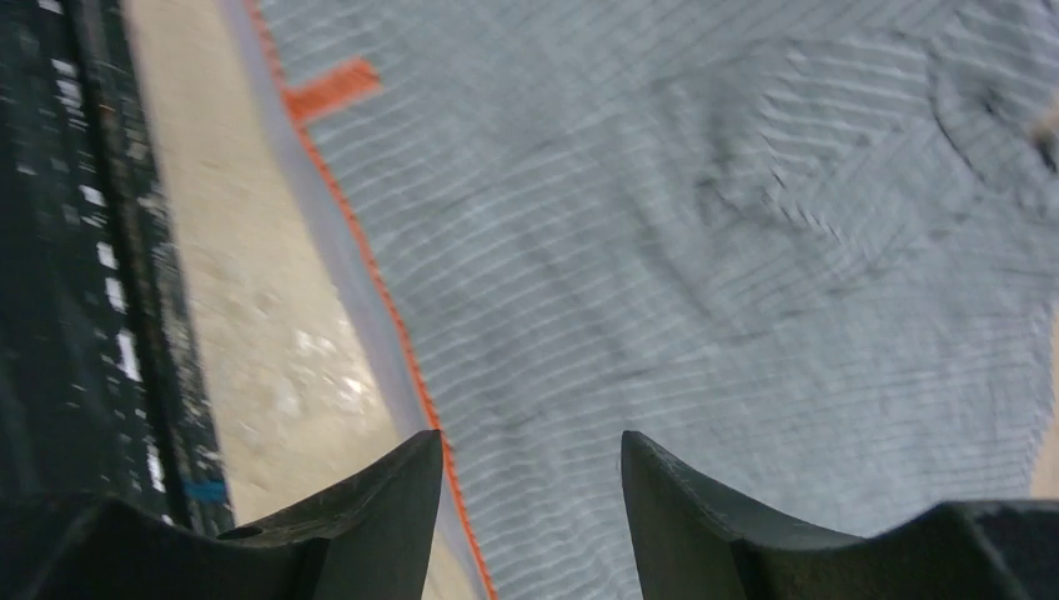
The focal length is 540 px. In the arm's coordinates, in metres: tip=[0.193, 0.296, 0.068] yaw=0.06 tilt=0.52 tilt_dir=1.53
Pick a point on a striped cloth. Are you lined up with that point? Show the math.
Striped cloth: pixel (703, 200)
Spot straight below the gripper: (520, 366)
Error right in the picture ≈ 0.066 m
Error up in the picture ≈ 0.062 m
Picture right, in the arm's axes = (cos(yaw), sin(yaw)) = (cos(0.06), sin(0.06)) = (0.998, 0.060)
Picture up, in the arm's axes = (-sin(yaw), cos(yaw)) = (-0.060, 0.998)
Move = error right × picture right + error up × picture up = 0.066 × (0.998, 0.060) + 0.062 × (-0.060, 0.998) = (0.062, 0.066) m
Goal = tip + move = (0.193, 0.296) + (0.062, 0.066) = (0.255, 0.362) m
Distance to move = √(0.062² + 0.066²) = 0.091 m
Lined up (within 0.02 m)? 0.091 ≥ 0.02, so no
